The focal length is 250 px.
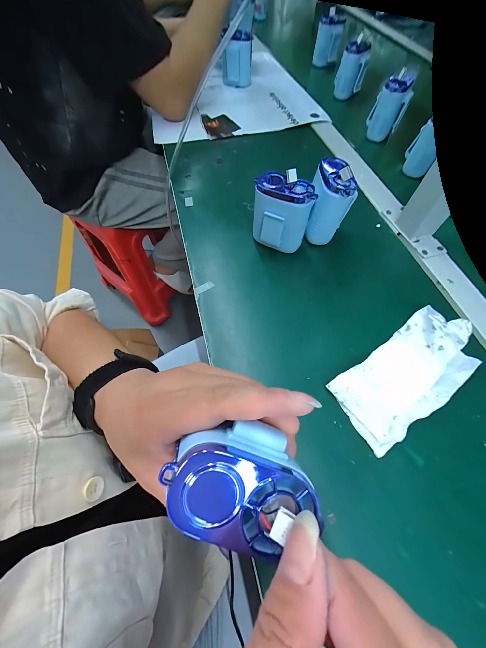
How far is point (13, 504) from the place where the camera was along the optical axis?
0.481ft

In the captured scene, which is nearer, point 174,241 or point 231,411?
point 231,411

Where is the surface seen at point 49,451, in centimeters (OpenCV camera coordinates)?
(-12.6, 8.3, 16.5)

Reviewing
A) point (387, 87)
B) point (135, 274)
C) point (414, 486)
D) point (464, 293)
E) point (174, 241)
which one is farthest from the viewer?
point (135, 274)

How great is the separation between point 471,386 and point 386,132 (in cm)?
47.4

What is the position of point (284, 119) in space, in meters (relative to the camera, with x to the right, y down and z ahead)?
(0.083, -0.415, 0.511)

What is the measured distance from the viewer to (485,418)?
0.799ft

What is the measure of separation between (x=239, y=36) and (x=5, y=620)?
0.813m

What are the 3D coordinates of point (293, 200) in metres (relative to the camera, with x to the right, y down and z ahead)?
(0.056, -0.135, 0.277)

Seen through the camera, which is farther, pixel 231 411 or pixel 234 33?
pixel 234 33

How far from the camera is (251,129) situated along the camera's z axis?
18.95 inches

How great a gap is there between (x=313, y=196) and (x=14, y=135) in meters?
0.678

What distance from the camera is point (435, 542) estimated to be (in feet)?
0.657

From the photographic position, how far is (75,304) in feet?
0.998

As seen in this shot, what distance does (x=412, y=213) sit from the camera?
1.089 ft

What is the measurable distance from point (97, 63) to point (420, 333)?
56.2cm

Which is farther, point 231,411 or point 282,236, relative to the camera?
point 282,236

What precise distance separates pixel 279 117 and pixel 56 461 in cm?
65.5

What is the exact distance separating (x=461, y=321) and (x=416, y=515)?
181mm

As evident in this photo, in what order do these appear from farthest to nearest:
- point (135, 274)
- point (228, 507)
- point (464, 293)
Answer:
point (135, 274)
point (464, 293)
point (228, 507)

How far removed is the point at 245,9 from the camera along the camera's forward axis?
1.589 ft

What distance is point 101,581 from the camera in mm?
150

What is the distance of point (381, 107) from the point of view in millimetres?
442
